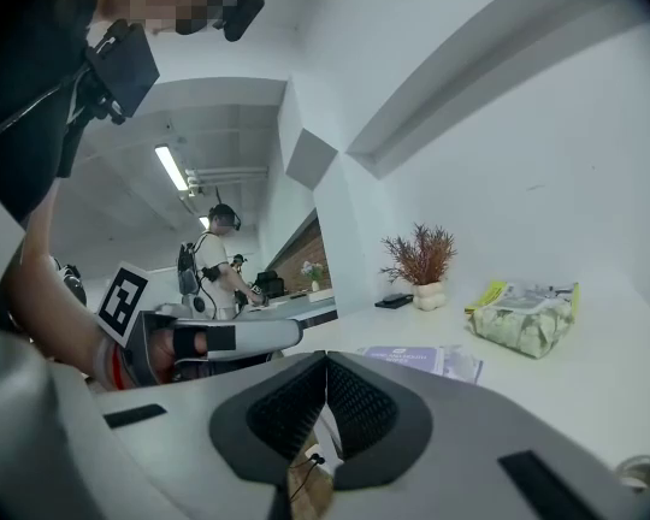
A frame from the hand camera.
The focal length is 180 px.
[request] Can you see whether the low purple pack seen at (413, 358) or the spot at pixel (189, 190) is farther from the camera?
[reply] The spot at pixel (189, 190)
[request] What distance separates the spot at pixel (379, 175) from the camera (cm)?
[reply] Roughly 83.8 cm
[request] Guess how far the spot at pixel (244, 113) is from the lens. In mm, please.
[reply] Roughly 1972 mm
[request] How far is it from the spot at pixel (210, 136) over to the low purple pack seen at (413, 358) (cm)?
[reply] Roughly 335.5 cm
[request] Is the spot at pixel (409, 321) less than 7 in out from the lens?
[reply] No
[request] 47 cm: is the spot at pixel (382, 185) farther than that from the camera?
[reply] Yes
